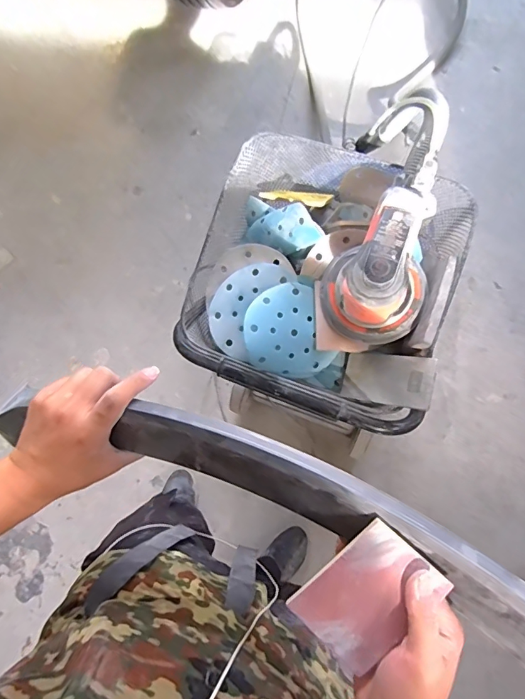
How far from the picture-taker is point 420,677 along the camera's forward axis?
1.013 feet

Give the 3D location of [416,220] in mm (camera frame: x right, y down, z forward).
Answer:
(187, -157, 554)

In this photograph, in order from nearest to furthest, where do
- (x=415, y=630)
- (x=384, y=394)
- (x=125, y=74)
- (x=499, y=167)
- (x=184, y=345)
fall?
(x=415, y=630) → (x=384, y=394) → (x=184, y=345) → (x=499, y=167) → (x=125, y=74)

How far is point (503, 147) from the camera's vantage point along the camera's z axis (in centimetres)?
154.3

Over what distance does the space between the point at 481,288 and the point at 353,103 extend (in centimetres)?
82.3

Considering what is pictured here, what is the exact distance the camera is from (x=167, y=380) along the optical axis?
1404 mm

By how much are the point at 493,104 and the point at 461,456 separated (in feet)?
4.00

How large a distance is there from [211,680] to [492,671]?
1154 millimetres

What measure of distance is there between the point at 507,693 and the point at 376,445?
0.67 m

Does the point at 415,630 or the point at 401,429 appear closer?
the point at 415,630

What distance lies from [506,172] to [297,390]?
134.1 centimetres

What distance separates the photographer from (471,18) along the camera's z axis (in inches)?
66.91

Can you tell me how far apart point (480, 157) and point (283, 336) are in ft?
4.34

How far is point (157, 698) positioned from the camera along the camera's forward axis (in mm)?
313

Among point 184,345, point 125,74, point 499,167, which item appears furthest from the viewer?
point 125,74

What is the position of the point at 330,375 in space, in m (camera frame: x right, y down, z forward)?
(0.100, 0.038, 0.674)

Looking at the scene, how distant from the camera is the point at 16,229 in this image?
160.1 cm

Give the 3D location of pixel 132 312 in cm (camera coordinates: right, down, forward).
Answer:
(-45.1, -12.9, 157.9)

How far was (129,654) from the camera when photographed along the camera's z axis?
339mm

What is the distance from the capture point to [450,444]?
52.47 inches

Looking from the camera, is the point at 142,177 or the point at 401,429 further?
the point at 142,177

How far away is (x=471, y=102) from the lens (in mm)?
1583

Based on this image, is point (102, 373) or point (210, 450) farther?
point (102, 373)
